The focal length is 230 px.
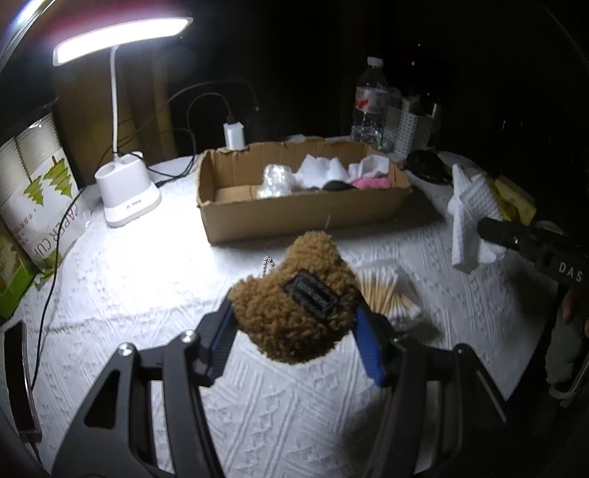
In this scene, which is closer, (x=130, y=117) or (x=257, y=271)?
(x=257, y=271)

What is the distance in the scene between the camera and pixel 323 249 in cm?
11.9

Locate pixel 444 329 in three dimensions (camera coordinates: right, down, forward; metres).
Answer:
(0.162, 0.099, 0.186)

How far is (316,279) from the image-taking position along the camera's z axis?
0.339ft

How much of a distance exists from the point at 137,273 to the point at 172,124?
0.423 m

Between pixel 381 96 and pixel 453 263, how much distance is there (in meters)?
0.369

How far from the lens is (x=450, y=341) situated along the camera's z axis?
175 mm

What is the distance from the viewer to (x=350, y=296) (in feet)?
0.337

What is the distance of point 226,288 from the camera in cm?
21.8

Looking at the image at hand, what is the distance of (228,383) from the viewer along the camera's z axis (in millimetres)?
151

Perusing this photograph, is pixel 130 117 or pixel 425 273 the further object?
pixel 130 117

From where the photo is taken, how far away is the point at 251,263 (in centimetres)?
24.4

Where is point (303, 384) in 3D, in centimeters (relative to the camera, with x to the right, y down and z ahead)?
(0.9, 12.1, 15.6)

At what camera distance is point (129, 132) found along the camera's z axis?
37.4 cm

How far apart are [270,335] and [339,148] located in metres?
0.317

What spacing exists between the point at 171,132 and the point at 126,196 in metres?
0.268

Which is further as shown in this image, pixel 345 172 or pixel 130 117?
pixel 130 117

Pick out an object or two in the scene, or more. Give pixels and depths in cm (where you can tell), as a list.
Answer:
- lit white desk lamp (127, 198): 29.4 cm
- white textured tablecloth (147, 294): 20.1 cm
- open brown cardboard box (295, 217): 25.2 cm
- clear plastic water bottle (370, 103)
